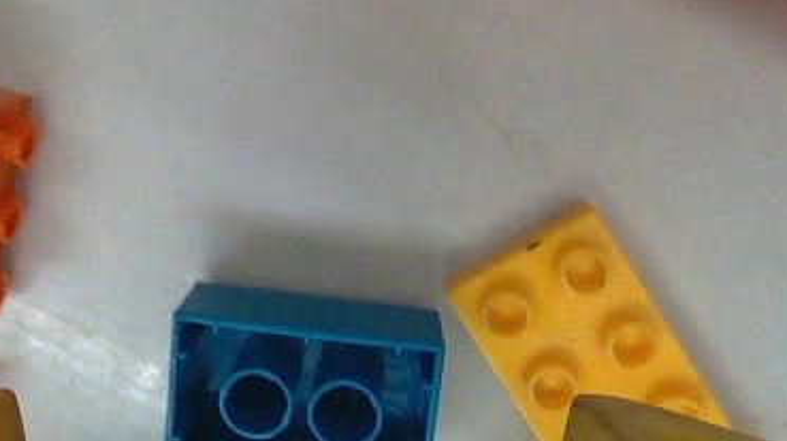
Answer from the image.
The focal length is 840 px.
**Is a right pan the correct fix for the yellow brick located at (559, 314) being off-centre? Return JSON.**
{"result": "yes"}

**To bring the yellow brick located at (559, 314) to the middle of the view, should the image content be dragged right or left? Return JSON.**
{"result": "left"}

